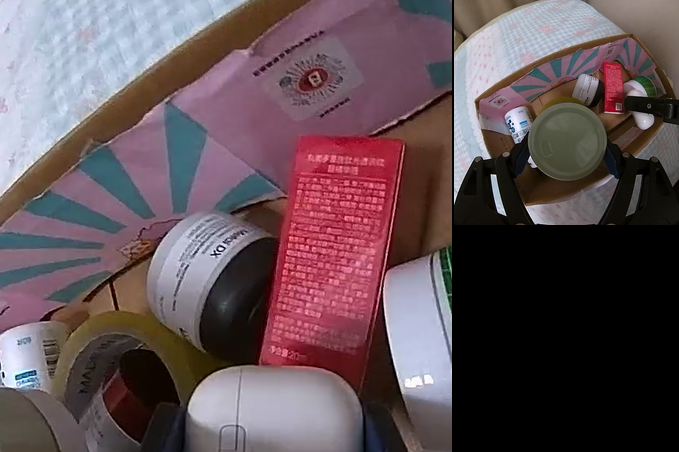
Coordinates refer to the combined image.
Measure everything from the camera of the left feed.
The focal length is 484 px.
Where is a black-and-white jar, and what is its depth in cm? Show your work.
Location: (209, 283)
Endpoints: (195, 346), (221, 212)
Apparent span = √((221 − 195)² + (346 − 212)²) = 136 px
Real span ≈ 5.3 cm
Depth = focal length × real span ÷ apparent span = 484 × 5.3 ÷ 136 = 18.9 cm
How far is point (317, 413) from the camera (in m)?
0.11
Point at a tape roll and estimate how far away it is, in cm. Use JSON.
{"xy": [128, 357], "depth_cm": 20.3}
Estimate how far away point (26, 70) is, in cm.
34.8
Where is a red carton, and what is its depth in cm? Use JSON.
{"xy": [335, 263], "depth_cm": 16.1}
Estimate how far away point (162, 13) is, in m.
0.27
